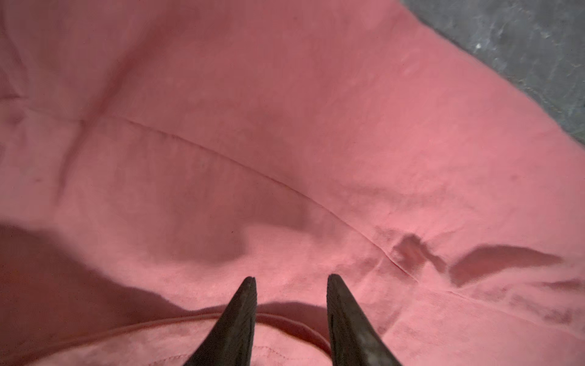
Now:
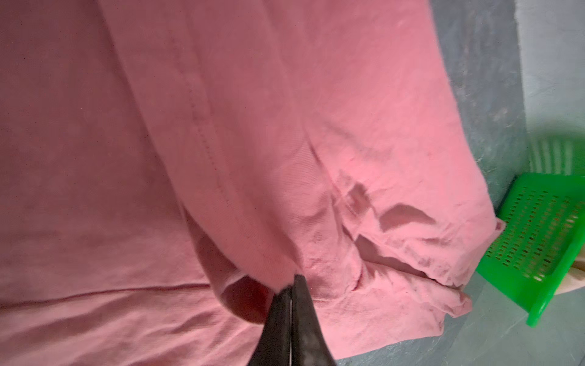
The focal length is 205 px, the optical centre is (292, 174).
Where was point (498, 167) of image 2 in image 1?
out of view
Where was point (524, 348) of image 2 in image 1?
out of view
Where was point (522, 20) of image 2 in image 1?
out of view
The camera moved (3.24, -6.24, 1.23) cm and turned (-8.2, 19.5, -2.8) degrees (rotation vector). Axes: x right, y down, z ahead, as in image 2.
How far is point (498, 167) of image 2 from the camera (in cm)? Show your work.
In image 1: out of view, so can't triangulate
Estimated depth: about 31.3 cm
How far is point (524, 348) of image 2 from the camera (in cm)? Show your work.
In image 1: out of view, so can't triangulate
Estimated depth: about 51.5 cm
